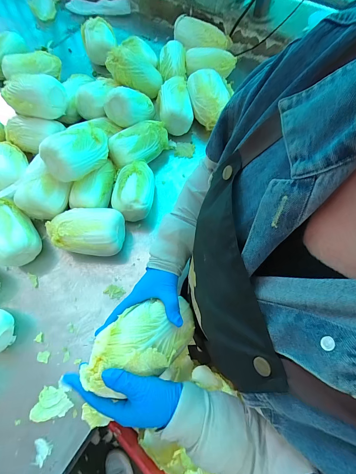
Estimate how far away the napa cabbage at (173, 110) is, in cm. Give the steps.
Edge pixels: (167, 79), (180, 136)
Real span ≈ 16.8 cm
Apparent span = √((180 − 167)² + (136 − 79)²) = 58 px
Focal length ≈ 260 px
Depth = focal length × real span / apparent span = 260 × 16.8 / 58 = 75.3 cm
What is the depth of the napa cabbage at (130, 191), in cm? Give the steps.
Edge pixels: (133, 161), (133, 222)
Real span ≈ 15.4 cm
Apparent span = 222 − 161 = 61 px
Depth = focal length × real span / apparent span = 260 × 15.4 / 61 = 65.6 cm
